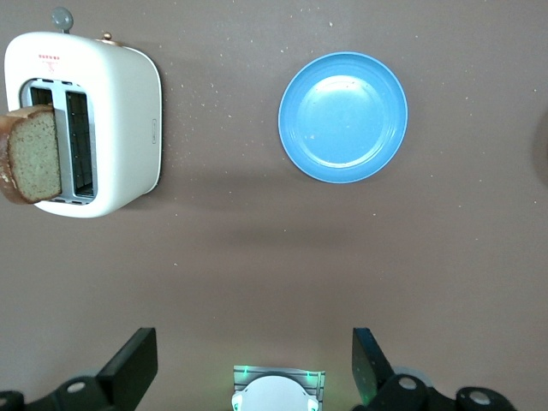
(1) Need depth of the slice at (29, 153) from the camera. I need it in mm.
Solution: Around 364 mm.
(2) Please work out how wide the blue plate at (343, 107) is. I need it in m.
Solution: Around 0.198 m.
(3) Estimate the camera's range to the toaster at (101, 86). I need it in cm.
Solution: Around 38.2 cm.
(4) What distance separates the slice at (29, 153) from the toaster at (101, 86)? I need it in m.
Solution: Around 0.109 m.
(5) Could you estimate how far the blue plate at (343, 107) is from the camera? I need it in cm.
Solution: Around 52.3 cm.
